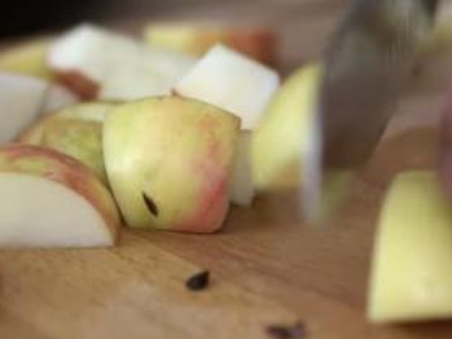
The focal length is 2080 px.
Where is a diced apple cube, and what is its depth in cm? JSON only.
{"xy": [231, 84], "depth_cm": 52.1}
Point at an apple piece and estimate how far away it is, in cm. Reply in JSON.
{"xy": [430, 260], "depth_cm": 41.2}
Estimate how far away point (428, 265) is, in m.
0.41
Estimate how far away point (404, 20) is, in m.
0.43
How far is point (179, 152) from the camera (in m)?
0.47
